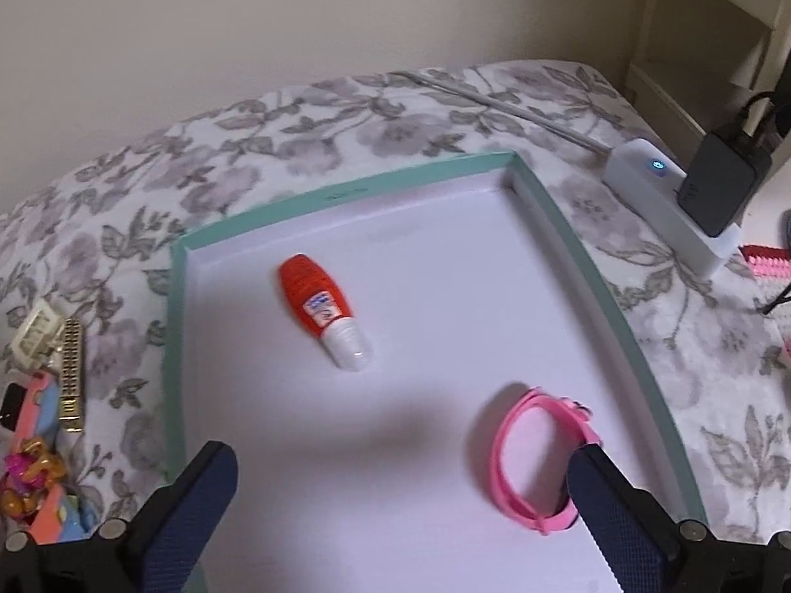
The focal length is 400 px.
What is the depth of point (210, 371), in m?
0.212
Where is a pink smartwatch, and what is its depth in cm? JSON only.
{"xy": [573, 416], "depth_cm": 16.8}
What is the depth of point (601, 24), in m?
0.334
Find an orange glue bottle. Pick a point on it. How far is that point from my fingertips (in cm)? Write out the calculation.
Where the fingertips would meet: pixel (402, 438), depth ≈ 12.9 cm
Orange glue bottle: pixel (314, 296), depth ≈ 20.4 cm
Forward = object depth - fingertip depth = 20.4 - 12.9 = 7.5 cm
Right of the fingertips ≈ -4.5 cm
Down from the fingertips ≈ -5.3 cm
Distance = √(forward² + right² + down²) = √(7.5² + (-4.5)² + (-5.3)²) = 10.2 cm
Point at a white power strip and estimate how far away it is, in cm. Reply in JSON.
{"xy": [641, 174], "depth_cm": 23.1}
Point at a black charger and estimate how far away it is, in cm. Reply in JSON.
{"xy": [713, 203], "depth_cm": 18.4}
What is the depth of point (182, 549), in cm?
7.0
